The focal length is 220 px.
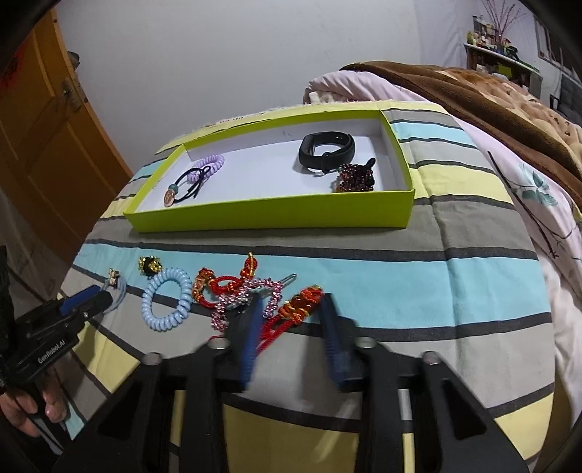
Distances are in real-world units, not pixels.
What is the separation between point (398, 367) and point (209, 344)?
7.1 cm

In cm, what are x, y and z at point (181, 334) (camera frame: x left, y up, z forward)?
(7.6, -6.4, 13.6)

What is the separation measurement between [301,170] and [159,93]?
1220 mm

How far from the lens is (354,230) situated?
0.154 m

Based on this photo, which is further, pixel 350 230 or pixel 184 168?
pixel 184 168

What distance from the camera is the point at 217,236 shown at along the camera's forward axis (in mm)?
185

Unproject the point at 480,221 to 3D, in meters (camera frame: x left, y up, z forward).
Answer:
(-0.146, 0.017, 0.124)

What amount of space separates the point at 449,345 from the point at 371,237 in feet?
0.291

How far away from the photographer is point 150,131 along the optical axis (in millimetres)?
999

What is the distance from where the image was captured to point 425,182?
0.534ft

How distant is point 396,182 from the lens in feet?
0.555

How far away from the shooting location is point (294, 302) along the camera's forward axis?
0.409ft

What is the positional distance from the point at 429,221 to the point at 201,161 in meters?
0.278

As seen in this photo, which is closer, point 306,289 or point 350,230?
point 306,289

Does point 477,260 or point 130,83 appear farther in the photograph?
point 130,83

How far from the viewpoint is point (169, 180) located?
0.886 feet

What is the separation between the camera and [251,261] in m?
0.139
